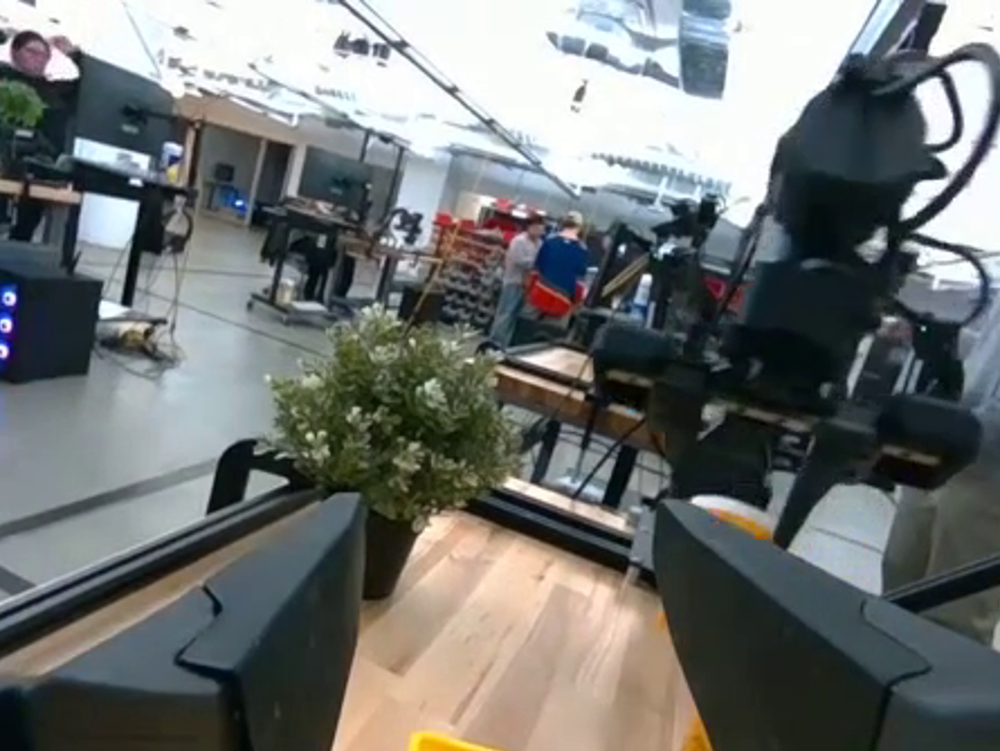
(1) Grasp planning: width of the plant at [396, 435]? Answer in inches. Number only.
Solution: 5.6
